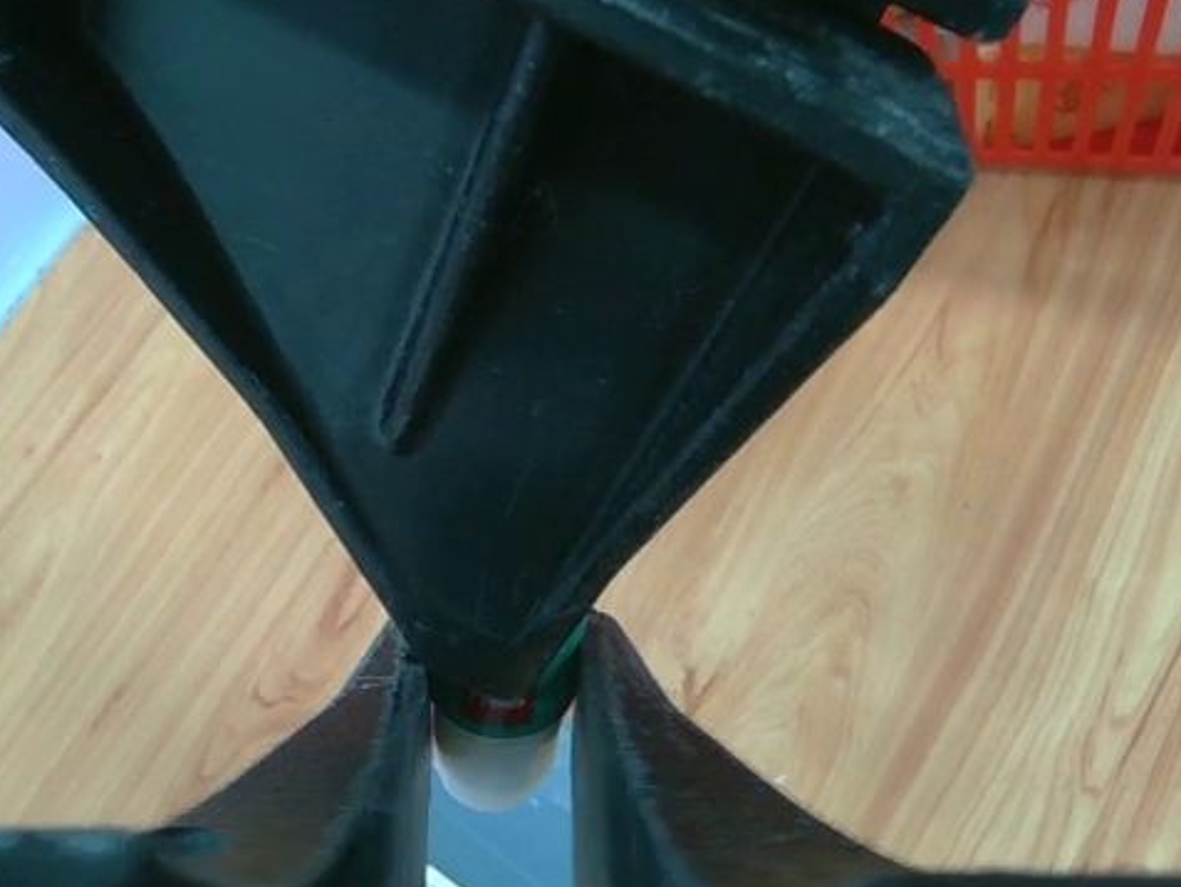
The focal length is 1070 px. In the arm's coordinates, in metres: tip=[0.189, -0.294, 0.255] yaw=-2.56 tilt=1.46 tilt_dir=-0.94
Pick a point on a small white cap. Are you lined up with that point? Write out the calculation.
Small white cap: at (493, 769)
Going straight down, the gripper lands at: (506, 633)
Gap right in the image ≈ 0.001 m
Gap up in the image ≈ -0.021 m
Image right, in the arm's axes = (cos(yaw), sin(yaw)) = (cos(-2.56), sin(-2.56)) = (-0.836, -0.549)
Image up, in the arm's axes = (-sin(yaw), cos(yaw)) = (0.549, -0.836)
Move = gap right · image right + gap up · image up = 0.001 · (-0.836, -0.549) + (-0.021) · (0.549, -0.836) = (-0.012, 0.017) m
Target = tip + move = (0.189, -0.294) + (-0.012, 0.017) = (0.177, -0.277) m
Distance to move = √((-0.012)² + 0.017²) = 0.021 m
Lined up (within 0.02 m)? 0.021 ≥ 0.02, so no
